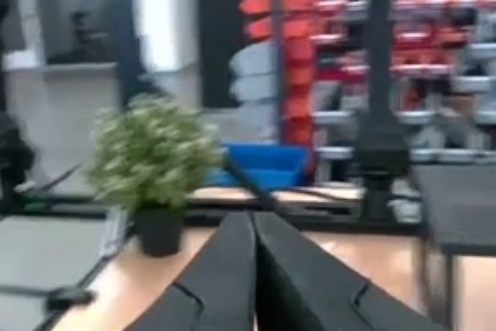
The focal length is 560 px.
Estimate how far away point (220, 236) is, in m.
0.09
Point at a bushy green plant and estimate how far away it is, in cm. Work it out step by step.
Position in the image: (159, 150)
Edges: (96, 145), (217, 165)
Span in pixels = √((217 − 96)² + (165 − 145)²) = 123 px
Real span ≈ 16.4 cm
Distance from the camera = focal length × real span / span in pixels = 560 × 16.4 / 123 = 74.7 cm
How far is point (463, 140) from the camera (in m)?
2.35
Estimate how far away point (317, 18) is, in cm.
259.9
